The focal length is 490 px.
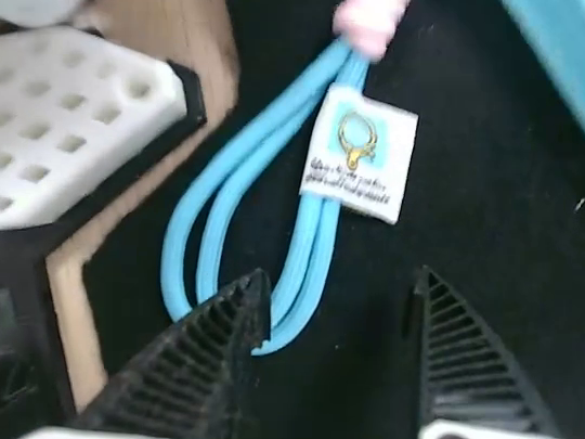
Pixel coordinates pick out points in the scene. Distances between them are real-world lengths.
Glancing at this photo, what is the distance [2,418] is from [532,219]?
151 millimetres

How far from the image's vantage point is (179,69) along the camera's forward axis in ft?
0.444

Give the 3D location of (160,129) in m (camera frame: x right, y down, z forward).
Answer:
(-0.035, -0.024, 0.131)

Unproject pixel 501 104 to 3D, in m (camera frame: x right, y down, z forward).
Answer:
(0.059, -0.032, 0.137)

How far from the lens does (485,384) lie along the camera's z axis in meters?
0.089

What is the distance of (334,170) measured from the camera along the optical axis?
130 millimetres

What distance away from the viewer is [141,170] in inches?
5.25

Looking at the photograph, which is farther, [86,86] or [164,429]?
[86,86]

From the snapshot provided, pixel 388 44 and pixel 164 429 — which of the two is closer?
pixel 164 429

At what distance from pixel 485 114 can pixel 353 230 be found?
0.049 m

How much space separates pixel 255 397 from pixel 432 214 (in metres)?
0.071

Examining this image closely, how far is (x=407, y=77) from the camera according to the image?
0.138m

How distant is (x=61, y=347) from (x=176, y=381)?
2.20 inches

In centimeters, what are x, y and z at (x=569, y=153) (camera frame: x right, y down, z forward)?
(7.8, -1.9, 13.7)

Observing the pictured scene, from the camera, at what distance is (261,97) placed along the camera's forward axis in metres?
0.136

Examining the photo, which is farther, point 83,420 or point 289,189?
point 289,189

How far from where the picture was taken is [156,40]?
0.446ft

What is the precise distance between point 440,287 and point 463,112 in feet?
0.174

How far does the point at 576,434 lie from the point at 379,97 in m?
0.111

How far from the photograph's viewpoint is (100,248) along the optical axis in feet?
0.449

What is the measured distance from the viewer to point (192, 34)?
0.136 m
